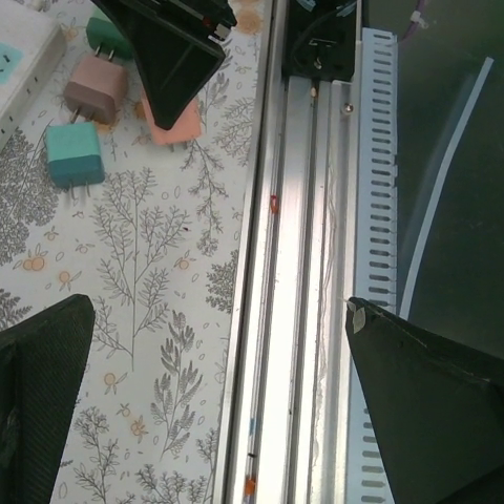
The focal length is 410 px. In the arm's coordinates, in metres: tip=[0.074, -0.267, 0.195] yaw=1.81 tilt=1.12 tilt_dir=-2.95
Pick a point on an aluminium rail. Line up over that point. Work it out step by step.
Aluminium rail: pixel (302, 264)
Where the gripper would land: (199, 334)
Error right in the picture: about 0.089 m
Error up in the picture: about 0.061 m
Picture right, in the arm's axes = (cos(yaw), sin(yaw)) = (cos(1.81), sin(1.81)) = (-0.237, 0.972)
Picture up, in the arm's axes = (-sin(yaw), cos(yaw)) = (-0.972, -0.237)
Move = error right * picture right + error up * picture up = 0.089 * (-0.237, 0.972) + 0.061 * (-0.972, -0.237) = (-0.080, 0.072) m
New position = tip + move = (0.074, -0.267) + (-0.080, 0.072) = (-0.006, -0.195) m
Length of the move = sqrt((-0.080)^2 + 0.072^2) = 0.108 m
Lined up to begin with (within 0.02 m)? 0.108 >= 0.02, so no
